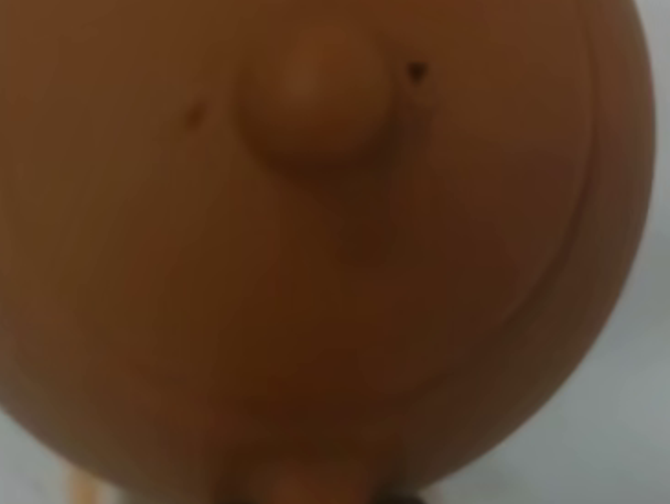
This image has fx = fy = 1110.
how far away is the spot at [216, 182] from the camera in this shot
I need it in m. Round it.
About 0.13 m.
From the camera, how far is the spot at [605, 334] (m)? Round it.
Looks like 0.29 m.
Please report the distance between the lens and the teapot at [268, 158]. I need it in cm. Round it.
It's about 14 cm away.
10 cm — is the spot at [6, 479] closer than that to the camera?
nope
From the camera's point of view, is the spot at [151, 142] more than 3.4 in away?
yep
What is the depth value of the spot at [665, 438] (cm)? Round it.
About 30 cm from the camera.
